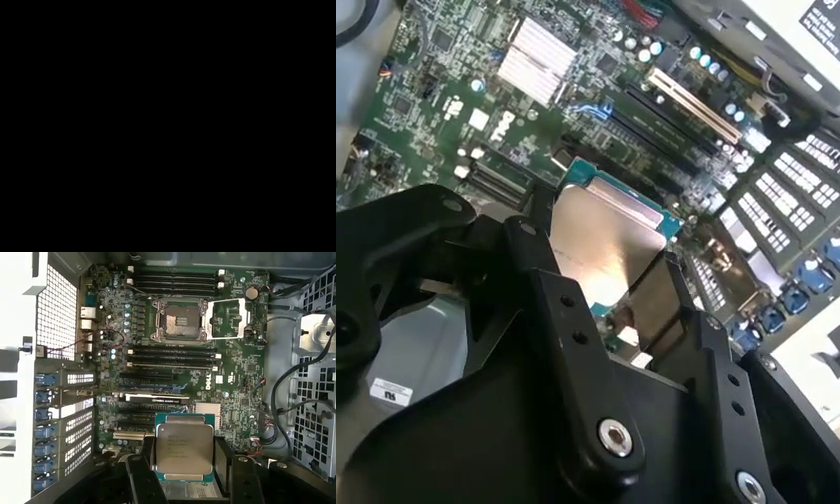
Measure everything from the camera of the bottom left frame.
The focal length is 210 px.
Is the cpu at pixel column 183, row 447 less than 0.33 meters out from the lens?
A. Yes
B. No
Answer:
A. Yes
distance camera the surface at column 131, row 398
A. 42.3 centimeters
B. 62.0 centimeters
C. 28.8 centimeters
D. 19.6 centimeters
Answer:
C. 28.8 centimeters
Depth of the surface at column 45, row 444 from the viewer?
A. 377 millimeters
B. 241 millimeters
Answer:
B. 241 millimeters
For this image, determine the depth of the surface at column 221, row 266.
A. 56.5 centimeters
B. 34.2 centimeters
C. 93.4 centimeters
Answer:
B. 34.2 centimeters
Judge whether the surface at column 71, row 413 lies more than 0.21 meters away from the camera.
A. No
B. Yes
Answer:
B. Yes
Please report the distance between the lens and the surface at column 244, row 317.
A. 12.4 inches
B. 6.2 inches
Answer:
A. 12.4 inches
